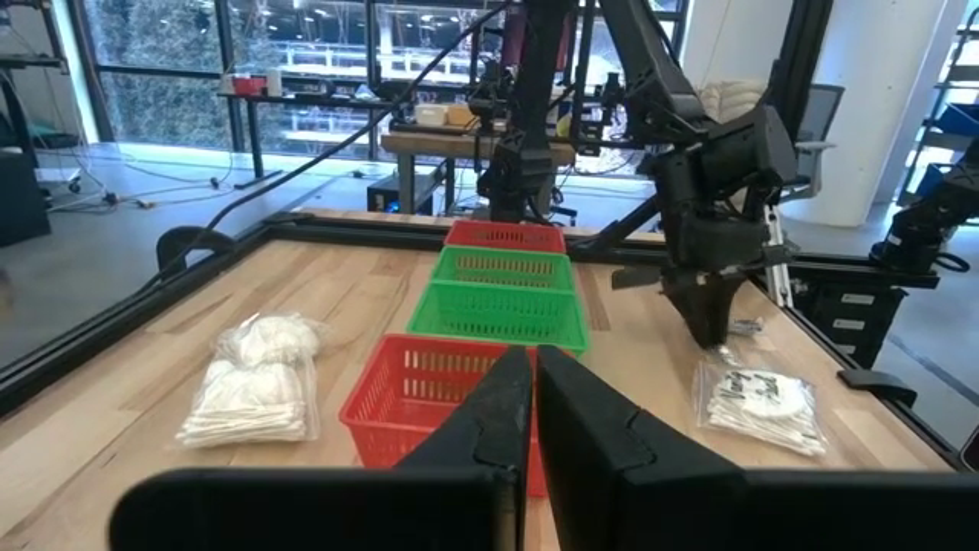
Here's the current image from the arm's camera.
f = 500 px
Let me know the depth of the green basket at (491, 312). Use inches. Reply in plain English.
20.1 in from the camera.

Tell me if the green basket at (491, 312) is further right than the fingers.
No

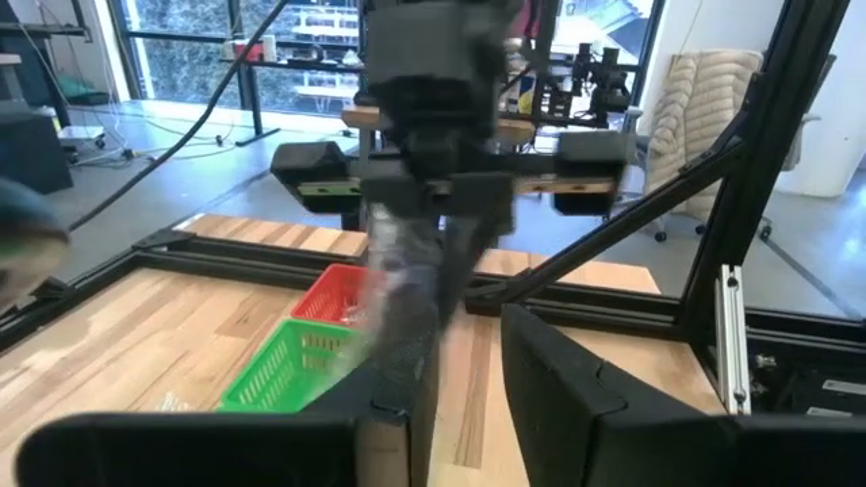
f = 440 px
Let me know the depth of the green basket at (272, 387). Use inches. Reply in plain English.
15.4 in from the camera.

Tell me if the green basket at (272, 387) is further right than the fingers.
No

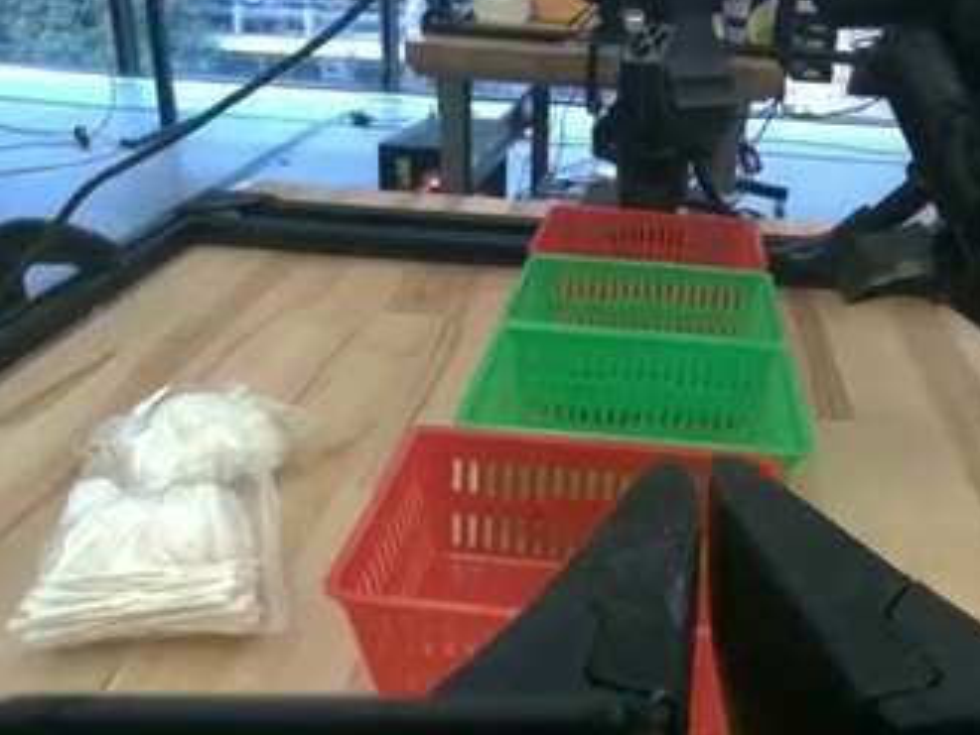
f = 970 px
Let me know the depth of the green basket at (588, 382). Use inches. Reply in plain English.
20.1 in from the camera.

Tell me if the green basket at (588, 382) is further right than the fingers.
No

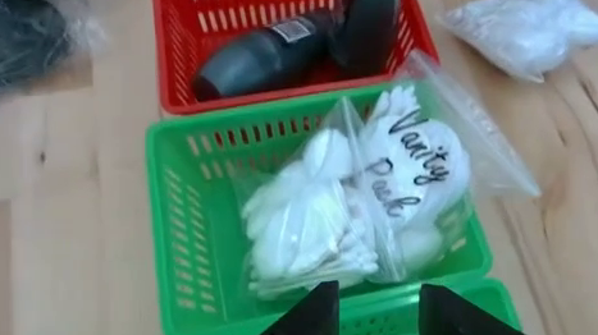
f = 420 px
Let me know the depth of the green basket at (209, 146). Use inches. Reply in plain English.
9.1 in from the camera.

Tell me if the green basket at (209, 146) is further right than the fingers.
No

